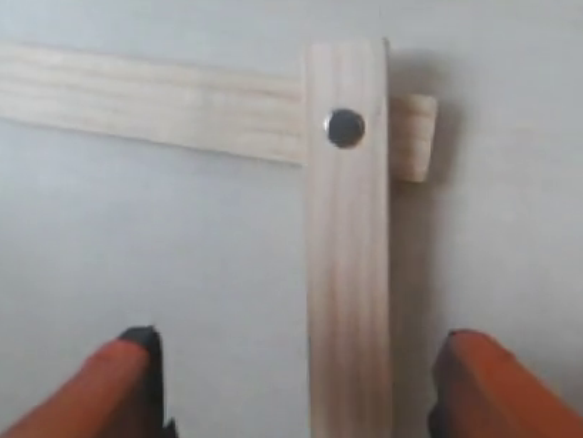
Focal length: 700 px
Input: How big a vertical shift, in the gripper's own frame, aims the gripper at the plain stick at (141, 103)? Reply in plain English.
Output: 35 millimeters up relative to the gripper axis.
Input: By how much should the gripper move forward to bring its tips level with the plain stick at (141, 103)? Reply in plain English.
Output: Close to 55 millimeters.
Input: sideways offset the plain stick at (141, 103) vs gripper
Reply in plain English.
Output: 37 millimeters to the left to line up with the plain stick at (141, 103).
